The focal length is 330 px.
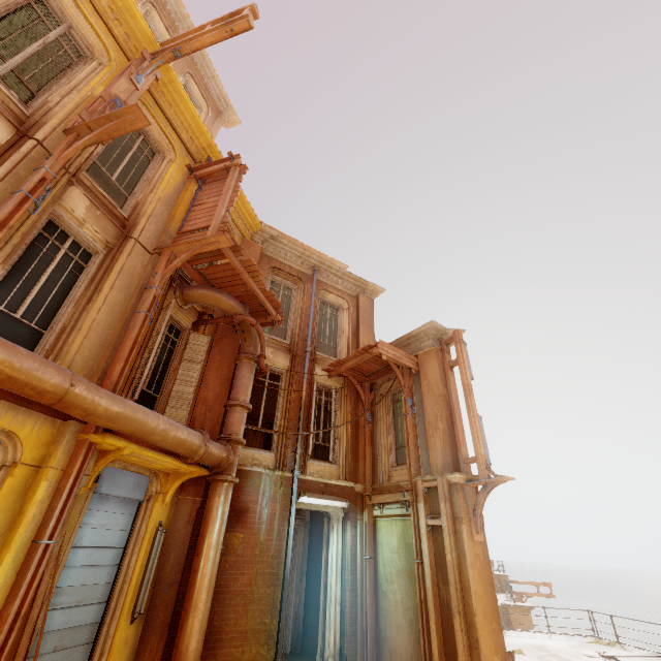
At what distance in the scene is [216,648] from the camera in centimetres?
689

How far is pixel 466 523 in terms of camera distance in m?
7.86

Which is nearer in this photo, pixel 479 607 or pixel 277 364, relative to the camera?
pixel 479 607

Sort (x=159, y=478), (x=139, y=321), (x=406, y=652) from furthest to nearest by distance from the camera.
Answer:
(x=406, y=652)
(x=159, y=478)
(x=139, y=321)

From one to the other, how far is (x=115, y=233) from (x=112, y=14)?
16.2 feet

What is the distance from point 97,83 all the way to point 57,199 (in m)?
2.99

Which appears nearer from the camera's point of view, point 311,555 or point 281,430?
point 281,430

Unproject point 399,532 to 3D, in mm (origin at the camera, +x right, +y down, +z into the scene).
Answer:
(1904, 5599, 9164)

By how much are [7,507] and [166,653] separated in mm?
4429

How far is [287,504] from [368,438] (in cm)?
343

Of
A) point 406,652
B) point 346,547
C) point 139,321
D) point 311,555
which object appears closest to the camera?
point 139,321

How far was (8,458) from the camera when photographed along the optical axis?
4.82m

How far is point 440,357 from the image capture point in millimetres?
10508

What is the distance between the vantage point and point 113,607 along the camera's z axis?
6.05 metres

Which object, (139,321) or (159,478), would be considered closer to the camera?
(139,321)

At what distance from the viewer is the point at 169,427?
6219 mm

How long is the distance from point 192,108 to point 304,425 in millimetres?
9693

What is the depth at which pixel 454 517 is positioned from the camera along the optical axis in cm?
800

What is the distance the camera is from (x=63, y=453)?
5215 mm

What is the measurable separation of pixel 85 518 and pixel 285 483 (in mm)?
4649

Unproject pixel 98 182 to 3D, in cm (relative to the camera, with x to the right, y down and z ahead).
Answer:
(-507, -324, 722)

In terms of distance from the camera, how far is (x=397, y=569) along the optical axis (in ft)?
28.9

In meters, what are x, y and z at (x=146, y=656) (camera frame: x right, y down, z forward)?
(-3.49, 6.17, 6.26)
